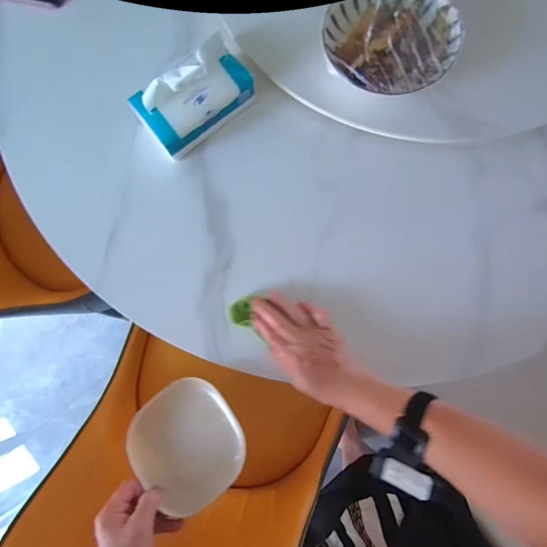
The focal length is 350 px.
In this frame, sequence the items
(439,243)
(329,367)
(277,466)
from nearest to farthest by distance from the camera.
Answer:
(329,367), (439,243), (277,466)

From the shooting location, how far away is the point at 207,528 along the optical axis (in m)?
0.632

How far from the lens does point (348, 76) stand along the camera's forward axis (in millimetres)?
475

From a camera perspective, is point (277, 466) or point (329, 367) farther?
point (277, 466)

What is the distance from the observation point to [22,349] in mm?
1352

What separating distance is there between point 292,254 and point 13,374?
1.384 m

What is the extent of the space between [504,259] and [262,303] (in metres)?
0.340

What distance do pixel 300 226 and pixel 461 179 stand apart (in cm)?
23.4

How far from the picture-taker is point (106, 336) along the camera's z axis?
1299 mm

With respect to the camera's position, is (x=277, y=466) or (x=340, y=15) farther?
(x=277, y=466)

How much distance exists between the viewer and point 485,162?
500mm

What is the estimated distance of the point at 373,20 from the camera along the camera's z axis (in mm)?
472

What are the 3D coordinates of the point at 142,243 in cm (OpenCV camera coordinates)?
(-19.7, -4.5, 52.8)

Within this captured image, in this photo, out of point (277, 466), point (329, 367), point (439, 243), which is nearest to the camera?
point (329, 367)

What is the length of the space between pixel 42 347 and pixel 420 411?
1382mm

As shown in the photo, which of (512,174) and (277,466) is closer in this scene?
(512,174)

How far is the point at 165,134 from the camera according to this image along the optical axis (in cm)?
48.7

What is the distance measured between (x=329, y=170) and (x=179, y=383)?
0.362 meters

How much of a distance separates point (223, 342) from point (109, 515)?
9.24 inches

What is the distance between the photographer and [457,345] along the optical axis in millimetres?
481

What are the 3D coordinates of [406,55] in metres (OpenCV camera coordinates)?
(0.175, -0.287, 0.464)

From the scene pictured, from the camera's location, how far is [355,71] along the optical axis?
467mm

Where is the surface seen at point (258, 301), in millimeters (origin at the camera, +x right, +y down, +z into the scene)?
(-20, 38, 482)
